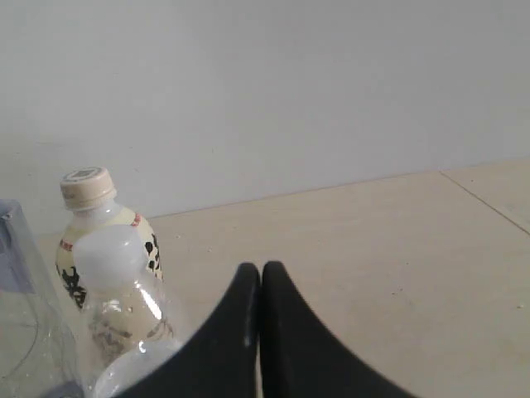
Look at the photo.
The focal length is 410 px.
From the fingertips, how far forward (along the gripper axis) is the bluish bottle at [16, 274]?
128 mm
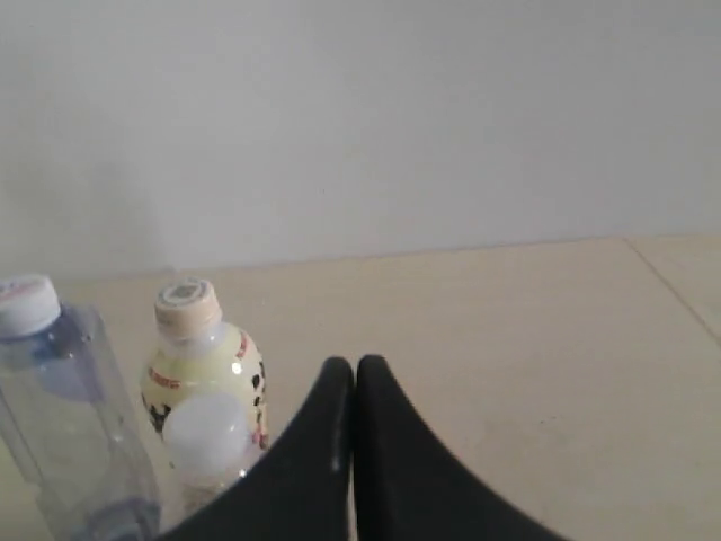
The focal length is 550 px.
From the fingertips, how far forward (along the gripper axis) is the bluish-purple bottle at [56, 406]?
132 mm
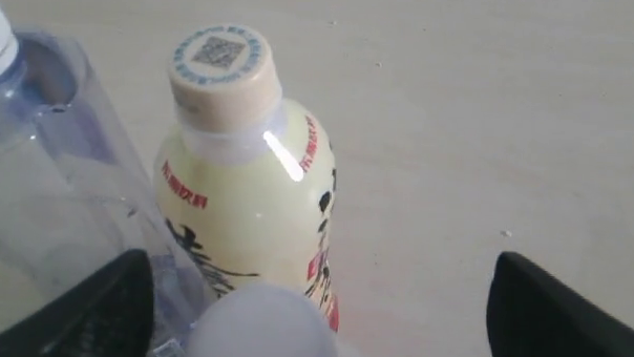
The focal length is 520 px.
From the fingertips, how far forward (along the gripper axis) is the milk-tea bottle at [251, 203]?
42 mm
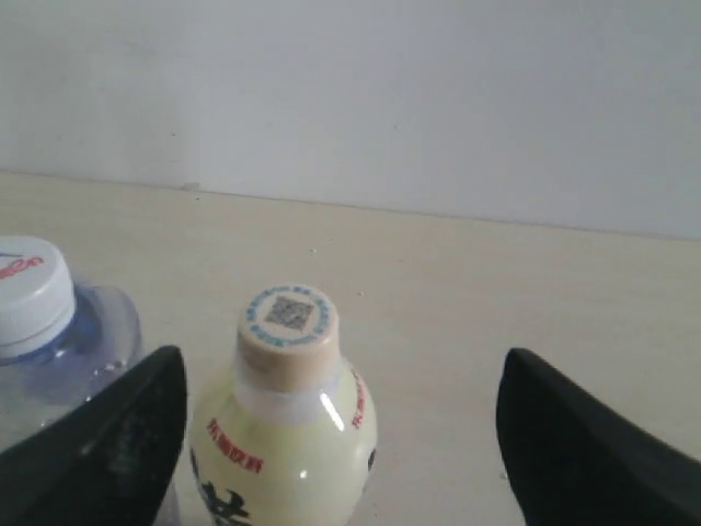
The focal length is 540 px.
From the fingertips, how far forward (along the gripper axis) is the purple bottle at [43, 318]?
27 mm
